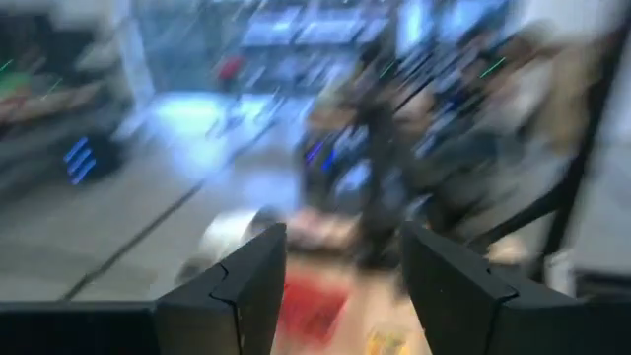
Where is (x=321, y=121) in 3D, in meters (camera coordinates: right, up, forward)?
(0.029, 0.401, 2.178)

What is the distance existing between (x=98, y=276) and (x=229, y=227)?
201.7 cm

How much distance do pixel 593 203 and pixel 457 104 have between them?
1313 millimetres

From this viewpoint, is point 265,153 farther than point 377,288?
Yes

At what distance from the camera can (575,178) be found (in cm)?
57.7

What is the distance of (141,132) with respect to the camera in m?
4.163

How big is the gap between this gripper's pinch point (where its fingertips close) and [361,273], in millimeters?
695

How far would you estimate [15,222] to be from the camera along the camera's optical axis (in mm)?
2733

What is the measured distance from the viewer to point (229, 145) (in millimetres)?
4110

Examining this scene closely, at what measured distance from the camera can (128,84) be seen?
4186mm

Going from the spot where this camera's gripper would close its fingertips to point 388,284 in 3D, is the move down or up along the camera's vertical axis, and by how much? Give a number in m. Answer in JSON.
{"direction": "down", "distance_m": 0.220}

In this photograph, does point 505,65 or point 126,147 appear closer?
point 505,65

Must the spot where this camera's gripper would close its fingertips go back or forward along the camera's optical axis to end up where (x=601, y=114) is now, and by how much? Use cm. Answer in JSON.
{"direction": "forward", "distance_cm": 41.0}

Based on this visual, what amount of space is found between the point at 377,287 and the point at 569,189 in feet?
1.398

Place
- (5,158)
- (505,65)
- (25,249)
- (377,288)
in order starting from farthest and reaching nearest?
(5,158)
(25,249)
(505,65)
(377,288)

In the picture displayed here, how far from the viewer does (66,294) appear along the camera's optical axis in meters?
2.009

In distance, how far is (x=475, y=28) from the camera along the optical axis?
118.61 inches

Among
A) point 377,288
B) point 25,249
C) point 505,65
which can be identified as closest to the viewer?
point 377,288

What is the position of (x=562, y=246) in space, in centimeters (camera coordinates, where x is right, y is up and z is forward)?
(49.4, -13.2, 63.6)

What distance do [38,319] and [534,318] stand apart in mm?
67

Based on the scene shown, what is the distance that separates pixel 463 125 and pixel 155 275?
2420 mm

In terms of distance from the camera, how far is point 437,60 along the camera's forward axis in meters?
2.975

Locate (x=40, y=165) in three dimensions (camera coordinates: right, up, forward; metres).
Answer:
(-2.912, 0.163, 3.320)

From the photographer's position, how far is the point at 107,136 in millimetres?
3804

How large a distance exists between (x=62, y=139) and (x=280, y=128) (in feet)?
8.391

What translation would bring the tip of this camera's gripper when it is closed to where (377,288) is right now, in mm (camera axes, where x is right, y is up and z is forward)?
(125, -225, 613)
